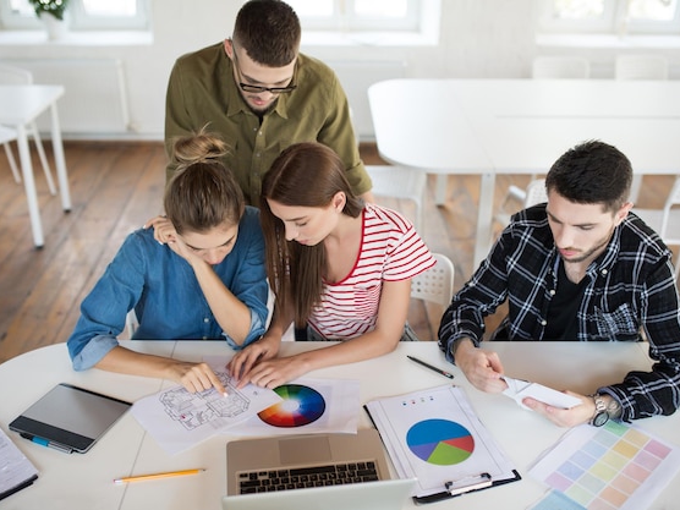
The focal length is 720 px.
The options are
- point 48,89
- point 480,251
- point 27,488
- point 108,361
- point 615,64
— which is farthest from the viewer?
point 615,64

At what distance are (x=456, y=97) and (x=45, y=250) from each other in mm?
2323

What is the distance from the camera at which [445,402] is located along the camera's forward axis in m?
1.63

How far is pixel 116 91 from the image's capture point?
495 centimetres

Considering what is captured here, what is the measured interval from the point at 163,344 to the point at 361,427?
0.58 meters

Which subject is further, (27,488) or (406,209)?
(406,209)

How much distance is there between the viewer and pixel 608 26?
5344mm

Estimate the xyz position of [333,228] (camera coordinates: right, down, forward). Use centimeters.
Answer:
(-2, -7, 179)

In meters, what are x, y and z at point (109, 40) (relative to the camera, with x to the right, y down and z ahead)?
(-1.61, -1.49, 5.02)

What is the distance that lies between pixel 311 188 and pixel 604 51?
4059 mm

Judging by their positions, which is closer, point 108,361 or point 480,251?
point 108,361

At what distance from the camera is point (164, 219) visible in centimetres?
172

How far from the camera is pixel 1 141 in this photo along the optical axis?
13.0ft

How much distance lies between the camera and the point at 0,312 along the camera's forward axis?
3.26 meters

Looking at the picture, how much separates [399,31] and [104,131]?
2.26m

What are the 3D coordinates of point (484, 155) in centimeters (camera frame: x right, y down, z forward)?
(62, -43, 312)

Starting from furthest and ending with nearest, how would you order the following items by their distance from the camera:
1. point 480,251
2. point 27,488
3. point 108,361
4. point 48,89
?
point 48,89
point 480,251
point 108,361
point 27,488

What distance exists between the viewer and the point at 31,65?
15.9ft

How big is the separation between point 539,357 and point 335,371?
0.51 m

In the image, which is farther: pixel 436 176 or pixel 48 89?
pixel 436 176

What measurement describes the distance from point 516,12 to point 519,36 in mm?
155

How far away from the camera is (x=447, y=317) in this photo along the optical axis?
6.15ft

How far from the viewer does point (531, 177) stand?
477 centimetres
